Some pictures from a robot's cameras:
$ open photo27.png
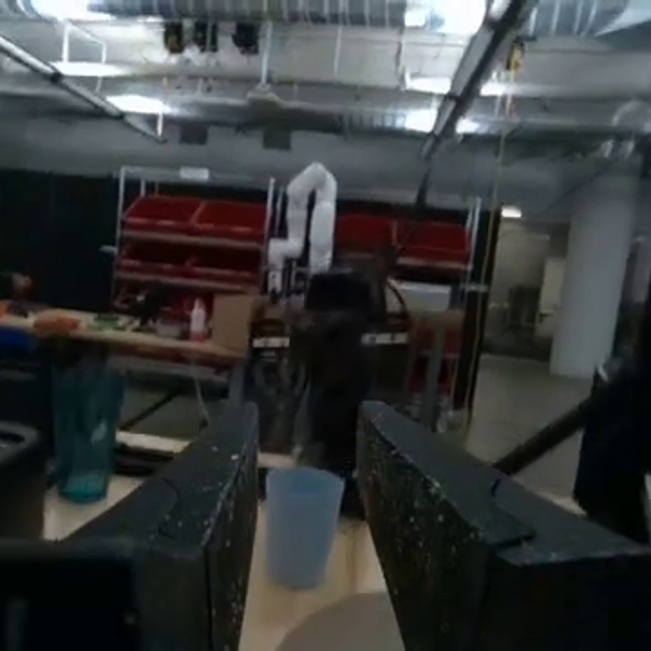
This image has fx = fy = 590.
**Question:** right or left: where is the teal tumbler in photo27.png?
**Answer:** Left

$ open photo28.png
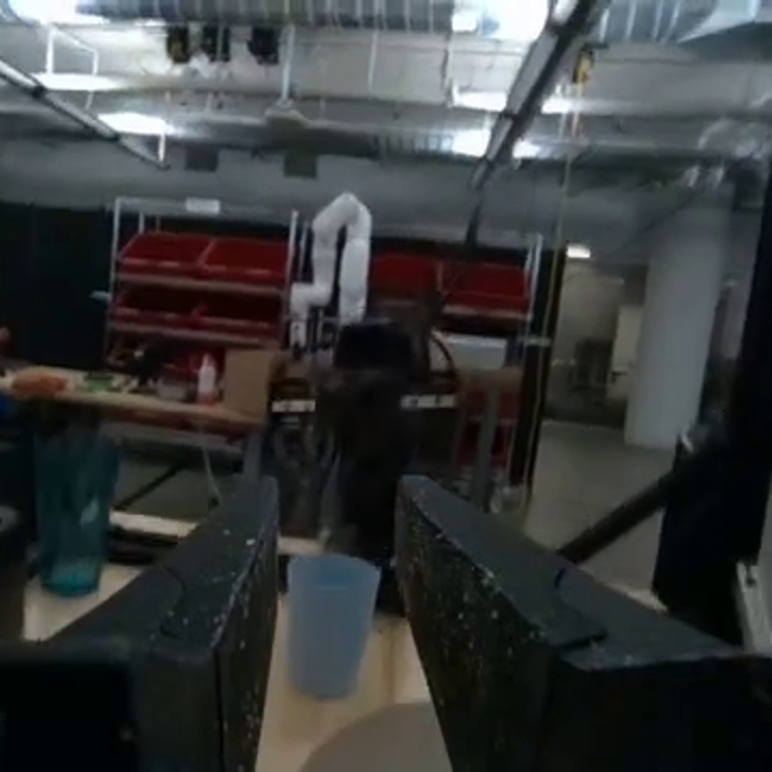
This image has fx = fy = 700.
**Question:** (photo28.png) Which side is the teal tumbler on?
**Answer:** Left

